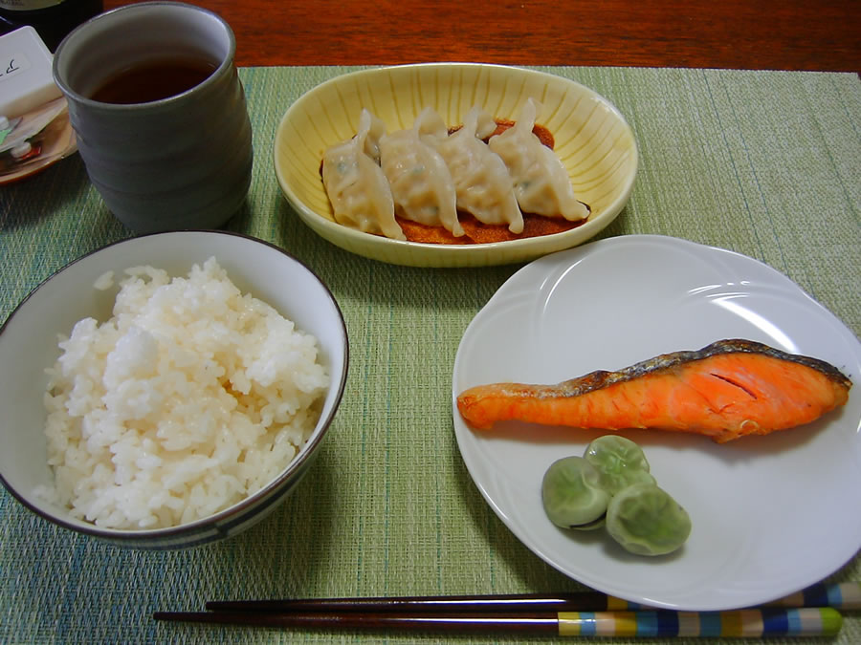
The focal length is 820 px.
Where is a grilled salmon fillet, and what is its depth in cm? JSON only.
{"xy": [675, 394], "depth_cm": 28.9}
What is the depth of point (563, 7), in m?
0.480
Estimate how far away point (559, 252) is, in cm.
33.1
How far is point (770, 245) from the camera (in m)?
0.359
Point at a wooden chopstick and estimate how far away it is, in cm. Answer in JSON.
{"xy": [555, 621], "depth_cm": 25.6}
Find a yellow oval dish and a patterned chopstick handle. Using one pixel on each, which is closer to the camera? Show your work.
Yellow oval dish: at (452, 97), depth ≈ 39.7 cm
Patterned chopstick handle: at (704, 624), depth ≈ 25.6 cm
Compare the depths: 25.6 < 39.7
Closer: patterned chopstick handle
